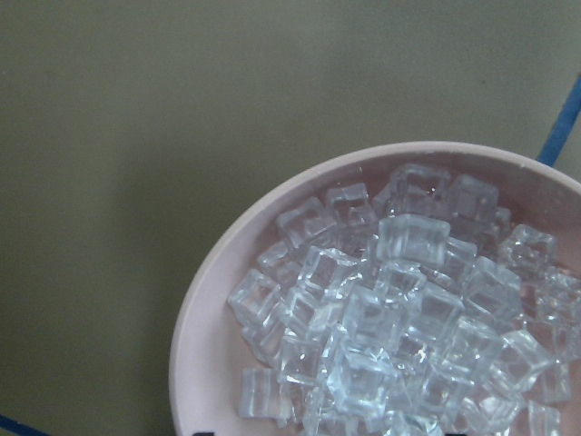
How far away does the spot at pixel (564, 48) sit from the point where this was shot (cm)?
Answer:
22.9 centimetres or so.
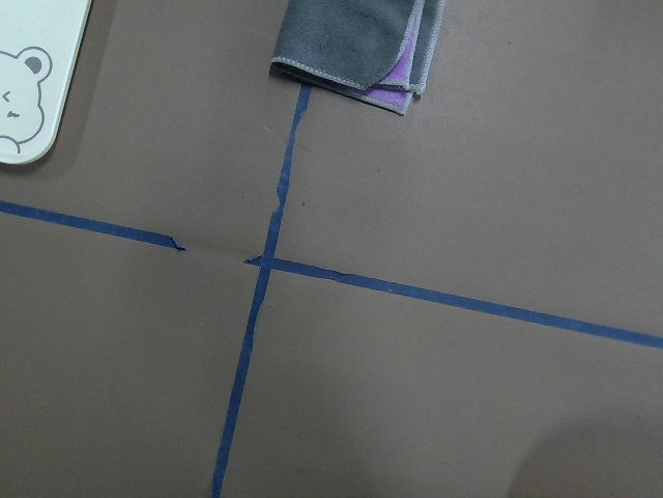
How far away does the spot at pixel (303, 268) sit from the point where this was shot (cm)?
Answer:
42.8 centimetres or so.
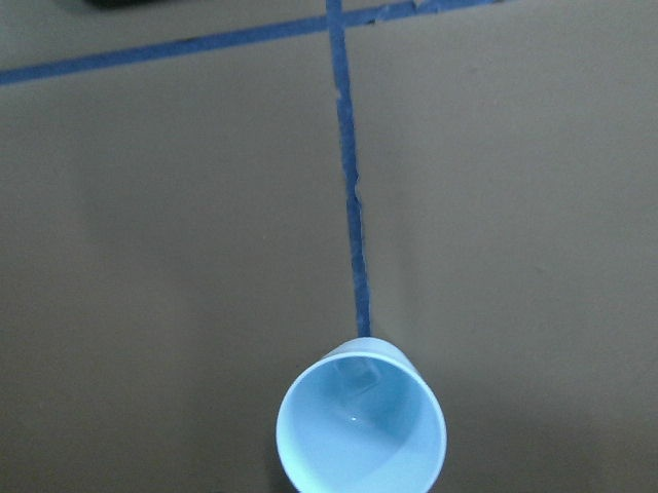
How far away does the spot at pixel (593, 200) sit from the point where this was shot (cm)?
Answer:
27.9 centimetres or so.
